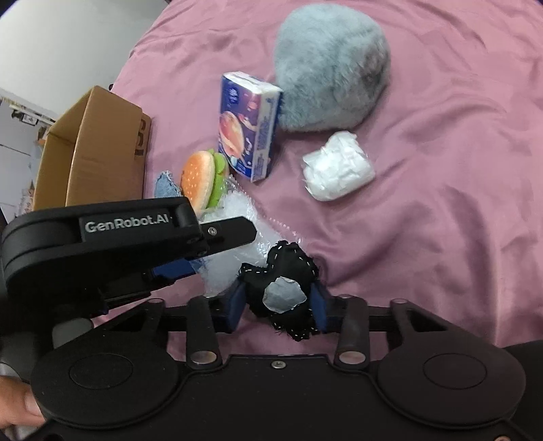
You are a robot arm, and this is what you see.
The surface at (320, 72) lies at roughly 4.6 inches from the camera.
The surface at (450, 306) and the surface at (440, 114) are 4.9 inches apart.
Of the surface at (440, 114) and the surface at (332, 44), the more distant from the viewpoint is the surface at (440, 114).
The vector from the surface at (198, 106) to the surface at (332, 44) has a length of 6.8 inches.
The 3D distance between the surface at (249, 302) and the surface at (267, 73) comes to 7.7 inches.
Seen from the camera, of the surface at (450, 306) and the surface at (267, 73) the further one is the surface at (267, 73).
